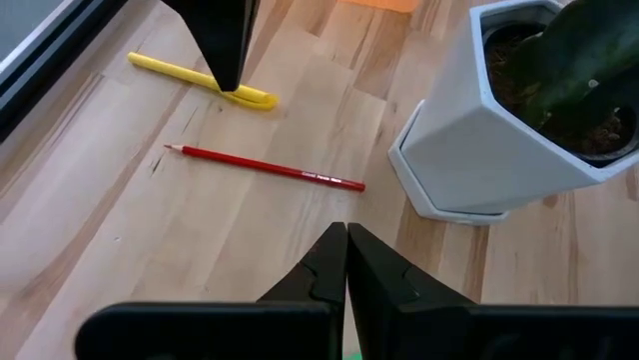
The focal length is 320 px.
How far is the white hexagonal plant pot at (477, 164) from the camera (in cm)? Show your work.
True size ≈ 11.6 cm
Edges: (454, 42), (536, 198)
Size in the image = √((536 − 454)² + (198 − 42)²) = 176 px
Distance = focal length × true size ÷ size in the image = 320 × 11.6 ÷ 176 = 21.1 cm
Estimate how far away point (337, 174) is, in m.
0.294
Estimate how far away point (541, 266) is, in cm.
30.5
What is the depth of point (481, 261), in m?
0.293
